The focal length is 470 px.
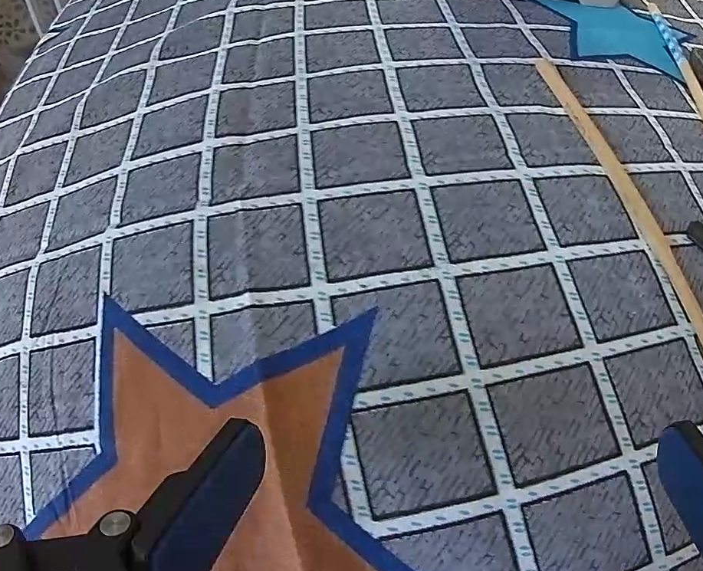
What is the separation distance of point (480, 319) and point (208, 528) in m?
0.106

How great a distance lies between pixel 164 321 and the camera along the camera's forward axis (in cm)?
15.8

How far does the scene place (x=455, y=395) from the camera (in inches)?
5.50

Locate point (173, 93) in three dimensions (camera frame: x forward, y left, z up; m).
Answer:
(0.217, 0.095, 0.096)

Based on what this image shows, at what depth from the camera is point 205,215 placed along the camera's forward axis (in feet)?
0.579

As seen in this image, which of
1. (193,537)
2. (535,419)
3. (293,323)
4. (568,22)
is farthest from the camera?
(568,22)

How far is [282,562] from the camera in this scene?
120 millimetres

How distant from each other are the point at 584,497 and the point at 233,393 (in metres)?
0.114

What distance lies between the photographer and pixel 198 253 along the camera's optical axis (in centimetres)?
16.9

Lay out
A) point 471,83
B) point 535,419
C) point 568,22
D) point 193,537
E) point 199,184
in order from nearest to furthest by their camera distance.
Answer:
1. point 193,537
2. point 535,419
3. point 199,184
4. point 471,83
5. point 568,22

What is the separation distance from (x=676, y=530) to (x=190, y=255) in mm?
194

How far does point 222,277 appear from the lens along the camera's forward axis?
0.164 metres

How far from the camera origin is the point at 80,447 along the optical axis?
5.48 inches

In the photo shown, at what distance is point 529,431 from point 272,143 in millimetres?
149

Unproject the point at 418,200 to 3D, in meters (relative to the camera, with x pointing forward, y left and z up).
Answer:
(0.175, -0.025, 0.032)

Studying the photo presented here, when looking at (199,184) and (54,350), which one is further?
(199,184)

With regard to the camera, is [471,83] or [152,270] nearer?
[152,270]

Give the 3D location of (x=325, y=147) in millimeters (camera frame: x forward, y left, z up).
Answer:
(189, 12, 56)

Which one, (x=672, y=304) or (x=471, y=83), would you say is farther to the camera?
(x=471, y=83)

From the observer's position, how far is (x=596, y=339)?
14.4 cm

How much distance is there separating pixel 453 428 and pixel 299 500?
0.168 ft

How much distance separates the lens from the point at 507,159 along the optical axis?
0.182 metres

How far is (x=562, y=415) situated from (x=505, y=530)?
0.041 meters
